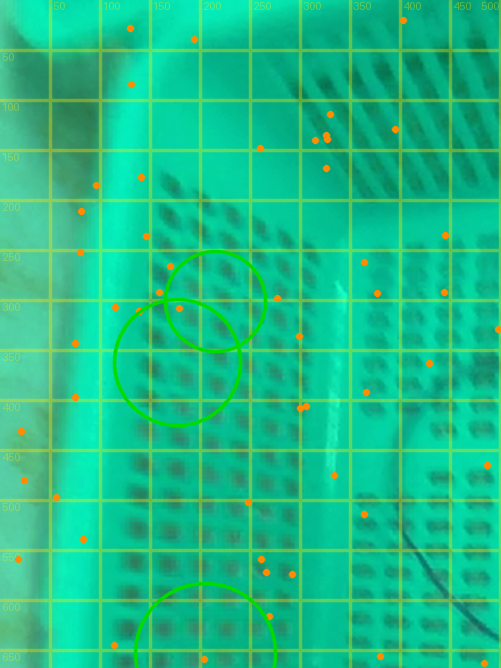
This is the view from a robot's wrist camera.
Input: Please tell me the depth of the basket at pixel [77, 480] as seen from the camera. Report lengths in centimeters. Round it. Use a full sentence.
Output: The depth of the basket at pixel [77, 480] is 26 cm.
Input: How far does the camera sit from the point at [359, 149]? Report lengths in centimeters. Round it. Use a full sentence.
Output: In this image, the depth of the point at [359, 149] is roughly 31 cm.
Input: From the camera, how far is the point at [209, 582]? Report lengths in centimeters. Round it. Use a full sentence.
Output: The distance from the camera to the point at [209, 582] is 28 cm.
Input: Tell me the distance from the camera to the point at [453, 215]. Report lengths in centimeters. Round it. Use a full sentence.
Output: The photo places the point at [453, 215] at a depth of 32 cm.
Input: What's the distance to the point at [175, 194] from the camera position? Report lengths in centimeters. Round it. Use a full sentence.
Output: The point at [175, 194] is at a depth of 30 cm.
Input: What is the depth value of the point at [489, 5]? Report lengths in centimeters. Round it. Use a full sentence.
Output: The distance from the camera to the point at [489, 5] is 24 cm.
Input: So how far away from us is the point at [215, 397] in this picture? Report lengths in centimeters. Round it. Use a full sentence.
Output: Seen from the camera, the point at [215, 397] lies at a depth of 30 cm.
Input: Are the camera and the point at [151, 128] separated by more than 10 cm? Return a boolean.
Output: true
